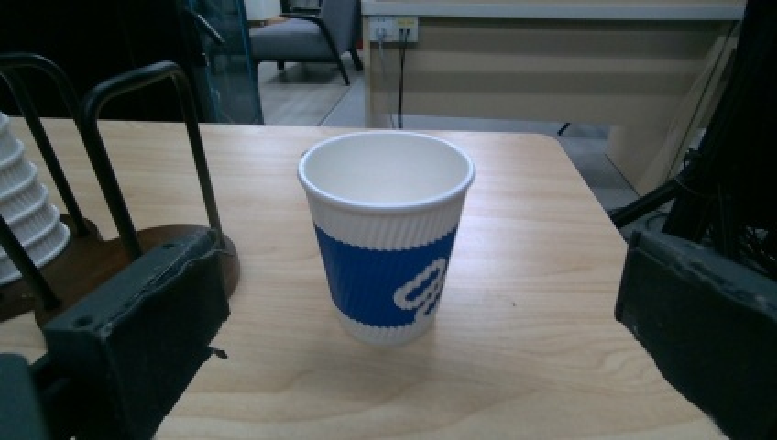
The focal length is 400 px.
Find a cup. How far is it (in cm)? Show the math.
Pixel: (383, 178)
Endpoints: (386, 132), (386, 343)
Size in the image = 343 - 132 = 211 px
Actual size ≈ 11.0 cm
Distance from the camera = focal length × actual size / size in the image = 400 × 11.0 / 211 = 20.9 cm
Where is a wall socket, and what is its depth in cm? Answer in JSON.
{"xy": [387, 24], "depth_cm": 137.0}
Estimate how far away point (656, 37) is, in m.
1.316
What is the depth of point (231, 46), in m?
1.727
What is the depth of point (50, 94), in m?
1.169
